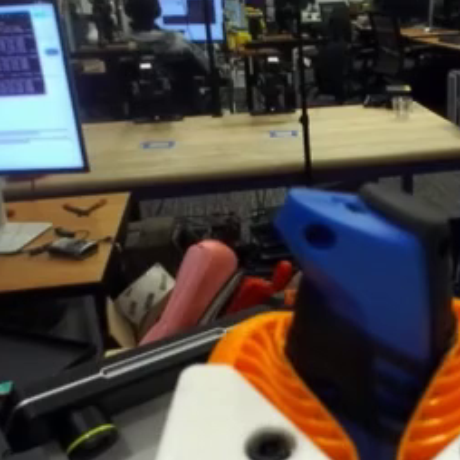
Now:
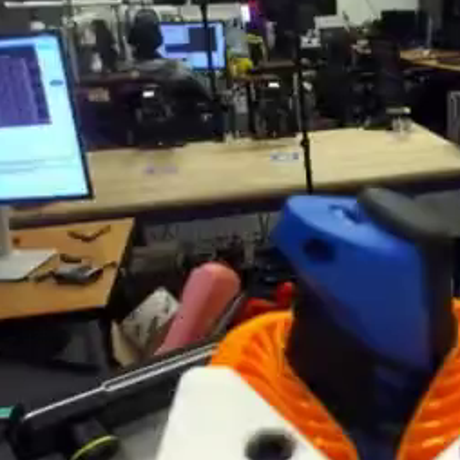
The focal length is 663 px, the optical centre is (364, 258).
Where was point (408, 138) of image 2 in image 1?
[407, 117]
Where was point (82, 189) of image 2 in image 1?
[77, 162]
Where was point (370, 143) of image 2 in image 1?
[369, 122]
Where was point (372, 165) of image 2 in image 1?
[371, 144]
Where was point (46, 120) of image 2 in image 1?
[40, 90]
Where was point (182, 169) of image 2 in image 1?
[178, 143]
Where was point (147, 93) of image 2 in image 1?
[144, 65]
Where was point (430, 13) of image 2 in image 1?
out of view
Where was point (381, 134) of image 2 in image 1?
[380, 113]
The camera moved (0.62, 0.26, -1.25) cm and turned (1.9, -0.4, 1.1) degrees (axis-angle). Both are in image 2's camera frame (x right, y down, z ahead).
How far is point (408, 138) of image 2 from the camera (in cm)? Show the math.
In image 1: (407, 117)
Lens distortion: small
With the camera's turn undone = (407, 117) rotated by (-1.9, 0.4, -1.1) degrees = (409, 139)
Disparity in x = 409 - 408 = 1 px, too small to triangulate
Depth by eye ~ 282.4 cm
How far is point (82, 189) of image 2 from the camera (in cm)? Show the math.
In image 1: (77, 162)
Lens distortion: small
With the camera's turn undone = (77, 162) rotated by (-1.9, 0.4, -1.1) degrees = (82, 190)
Disparity in y = 190 - 189 = 1 px, too small to triangulate
Depth by eye ~ 150.2 cm
